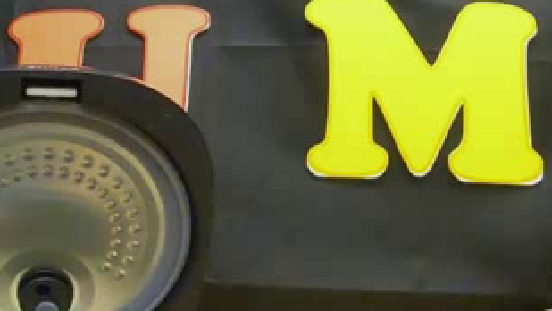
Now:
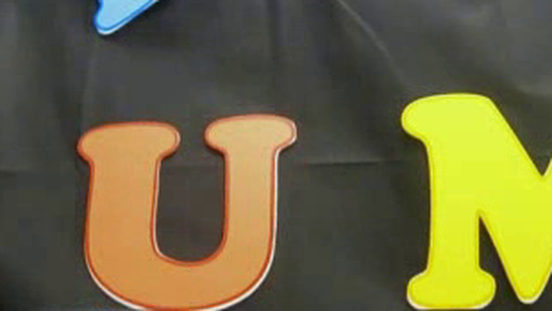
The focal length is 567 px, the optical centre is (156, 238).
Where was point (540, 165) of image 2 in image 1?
[429, 57]
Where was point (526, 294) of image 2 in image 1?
[416, 167]
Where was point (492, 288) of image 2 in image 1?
[384, 160]
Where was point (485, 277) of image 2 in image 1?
[378, 150]
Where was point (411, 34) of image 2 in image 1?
out of view
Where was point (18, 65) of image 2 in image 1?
out of view
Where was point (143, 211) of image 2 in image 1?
hidden
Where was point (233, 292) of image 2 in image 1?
hidden
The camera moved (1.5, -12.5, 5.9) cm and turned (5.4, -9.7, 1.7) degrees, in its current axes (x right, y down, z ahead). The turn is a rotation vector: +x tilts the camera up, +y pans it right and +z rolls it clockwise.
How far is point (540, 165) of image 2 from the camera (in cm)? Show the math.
In image 1: (429, 57)
Lens distortion: too large to triangulate
Depth by eye ~ 54.1 cm
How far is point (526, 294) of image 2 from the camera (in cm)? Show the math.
In image 1: (416, 167)
Lens distortion: too large to triangulate
Depth by eye ~ 54.7 cm
